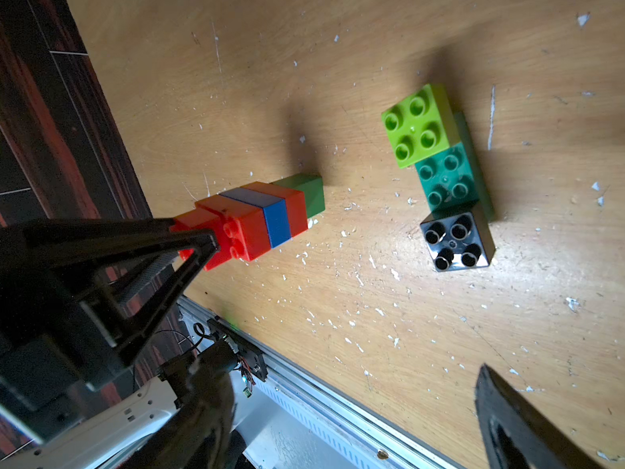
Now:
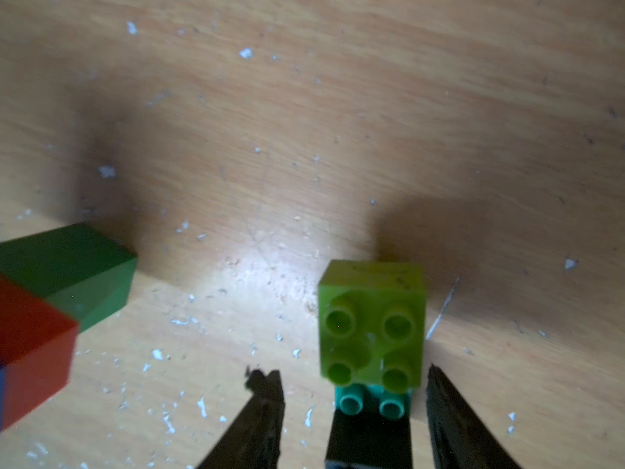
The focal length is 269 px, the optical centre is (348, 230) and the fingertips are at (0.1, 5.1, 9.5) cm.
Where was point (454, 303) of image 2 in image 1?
[498, 109]
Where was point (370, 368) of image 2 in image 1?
[417, 147]
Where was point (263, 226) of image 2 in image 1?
[369, 126]
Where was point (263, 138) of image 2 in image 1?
[355, 75]
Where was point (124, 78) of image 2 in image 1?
[298, 88]
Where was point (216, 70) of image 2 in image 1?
[327, 56]
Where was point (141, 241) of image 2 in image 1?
[321, 168]
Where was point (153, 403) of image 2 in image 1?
[349, 267]
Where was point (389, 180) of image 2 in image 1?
[422, 53]
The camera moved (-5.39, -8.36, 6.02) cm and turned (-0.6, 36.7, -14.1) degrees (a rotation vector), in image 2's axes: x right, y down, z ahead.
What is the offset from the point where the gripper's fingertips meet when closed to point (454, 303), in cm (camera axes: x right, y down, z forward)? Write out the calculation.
In image 1: (498, 109)
Lens distortion: small, but non-square pixels can throw off triangulation
Depth by eye ≈ 11.3 cm
Right of the camera ≈ 4.5 cm
Down from the camera ≈ 2.8 cm
From the fingertips = (right, down, depth) - fingertips = (4.5, 2.8, 11.3) - (0.1, 5.1, 9.5) = (4.4, -2.3, 1.8) cm
Between the fingers? no
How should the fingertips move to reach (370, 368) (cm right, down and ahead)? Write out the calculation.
In image 1: (417, 147)
Lens distortion: small
Without the rotation = (417, 147) rotated by (0.6, -36.7, 14.1) degrees = (260, 140)
Shift in y = 140 - 368 = -228 px
Pixels from centre = 140 - 230 = -90 px
Depth = (focal length · move down - pixels from centre · move ahead) / shift = (269 · (-8.36) - (-90) · 6.02) / (-228) = (-2248.84 - (-541.8)) / (-228) = -1707.04 / (-228) = 7.5 cm
Right of the camera ≈ 0.6 cm
Down from the camera ≈ 3.6 cm
From the fingertips = (right, down, depth) - fingertips = (0.6, 3.6, 7.5) - (0.1, 5.1, 9.5) = (0.5, -1.5, -2.0) cm
Between the fingers? no
